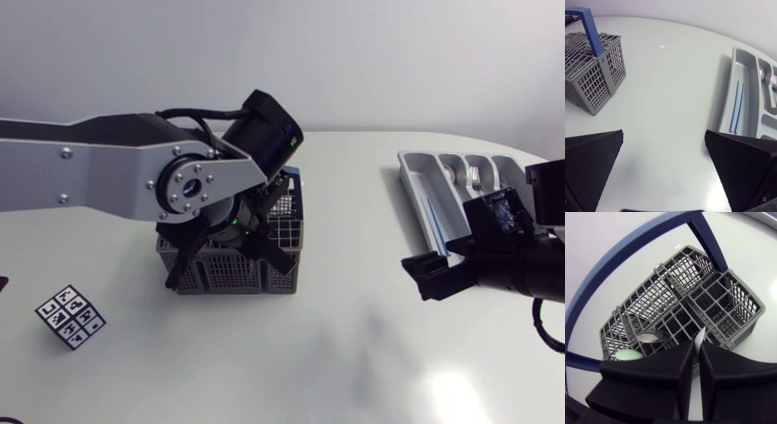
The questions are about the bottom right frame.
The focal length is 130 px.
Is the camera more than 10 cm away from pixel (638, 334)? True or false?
True.

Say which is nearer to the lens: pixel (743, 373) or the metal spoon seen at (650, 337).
Pixel (743, 373).

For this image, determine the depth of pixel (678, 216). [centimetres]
About 7.0 cm.

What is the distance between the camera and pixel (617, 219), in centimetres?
About 41.7 cm.

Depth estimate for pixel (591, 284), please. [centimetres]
About 8.0 cm.

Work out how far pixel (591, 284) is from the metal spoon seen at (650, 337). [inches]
About 3.4 in.

